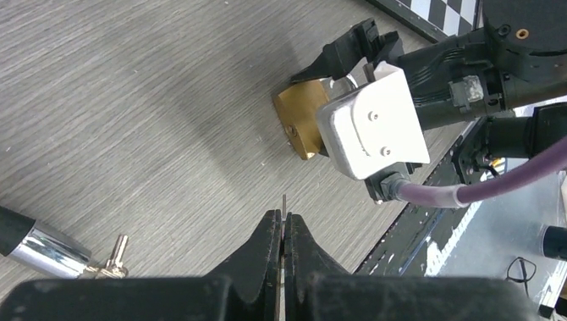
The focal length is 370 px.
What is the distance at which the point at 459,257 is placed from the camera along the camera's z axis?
0.549 meters

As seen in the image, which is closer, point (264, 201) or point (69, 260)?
point (69, 260)

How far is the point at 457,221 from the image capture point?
1.770 ft

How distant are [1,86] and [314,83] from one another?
8.55 inches

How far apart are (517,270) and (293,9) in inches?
25.83

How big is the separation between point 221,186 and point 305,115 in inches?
3.73

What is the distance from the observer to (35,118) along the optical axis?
0.746 feet

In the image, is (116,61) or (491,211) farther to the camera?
(491,211)

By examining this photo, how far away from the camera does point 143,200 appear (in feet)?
0.881

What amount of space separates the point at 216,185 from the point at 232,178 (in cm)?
1.6

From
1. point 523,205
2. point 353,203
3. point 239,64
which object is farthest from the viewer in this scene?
point 523,205

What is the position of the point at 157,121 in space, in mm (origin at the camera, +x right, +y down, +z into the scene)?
(-93, -29, 273)

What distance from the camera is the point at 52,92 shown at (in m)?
0.232

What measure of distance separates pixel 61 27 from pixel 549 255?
92.7 centimetres

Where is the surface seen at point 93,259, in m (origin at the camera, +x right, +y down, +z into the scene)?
(-0.130, 0.068, 0.249)

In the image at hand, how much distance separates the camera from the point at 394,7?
0.403 m

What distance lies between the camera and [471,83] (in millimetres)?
227

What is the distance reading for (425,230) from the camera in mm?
491

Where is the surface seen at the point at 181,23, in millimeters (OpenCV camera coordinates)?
(-77, -104, 281)

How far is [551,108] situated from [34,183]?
0.586 m

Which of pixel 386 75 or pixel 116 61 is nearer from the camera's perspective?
pixel 386 75

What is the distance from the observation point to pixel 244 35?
31.4cm

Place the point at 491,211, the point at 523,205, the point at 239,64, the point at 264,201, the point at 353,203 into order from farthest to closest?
the point at 523,205, the point at 491,211, the point at 353,203, the point at 264,201, the point at 239,64
